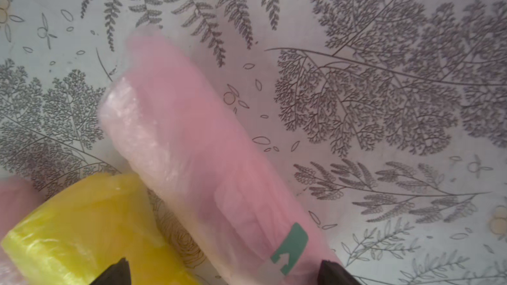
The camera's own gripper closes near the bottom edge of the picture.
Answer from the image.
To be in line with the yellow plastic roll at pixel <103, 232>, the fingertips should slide 63mm to the left.
